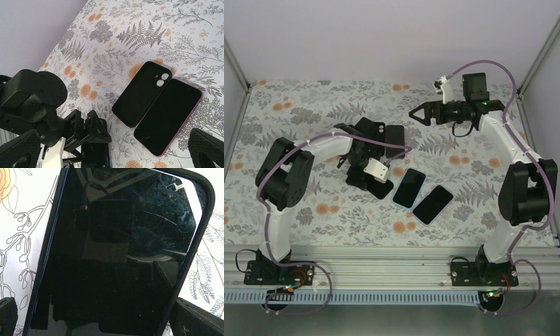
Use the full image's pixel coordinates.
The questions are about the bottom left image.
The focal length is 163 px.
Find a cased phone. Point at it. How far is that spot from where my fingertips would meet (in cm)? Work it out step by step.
Where the fingertips would meet: at (93, 306), depth ≈ 9.5 cm
Cased phone: at (118, 252), depth ≈ 9.2 cm
Ahead = object depth − fingertip depth = 9.2 − 9.5 = -0.3 cm
Right of the fingertips ≈ 1.4 cm
Down from the fingertips ≈ -3.2 cm
Distance = √(ahead² + right² + down²) = √((-0.3)² + 1.4² + (-3.2)²) = 3.5 cm
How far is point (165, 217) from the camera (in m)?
0.088
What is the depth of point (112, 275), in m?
0.094
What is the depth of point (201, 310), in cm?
7.3
